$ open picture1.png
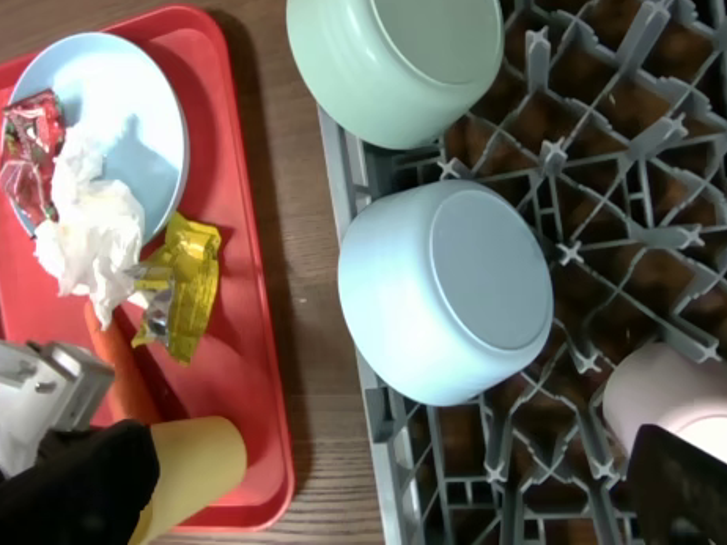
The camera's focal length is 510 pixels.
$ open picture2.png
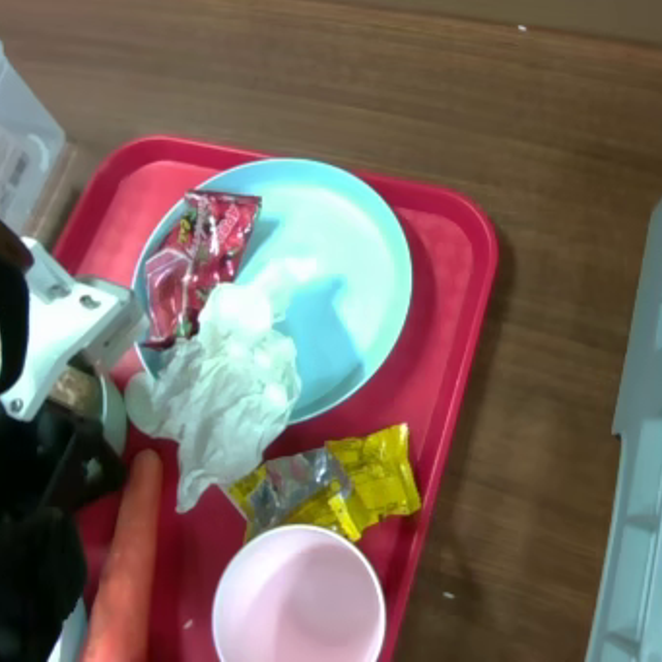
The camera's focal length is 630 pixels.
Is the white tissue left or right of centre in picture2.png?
left
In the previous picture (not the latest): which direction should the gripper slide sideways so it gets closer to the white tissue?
left
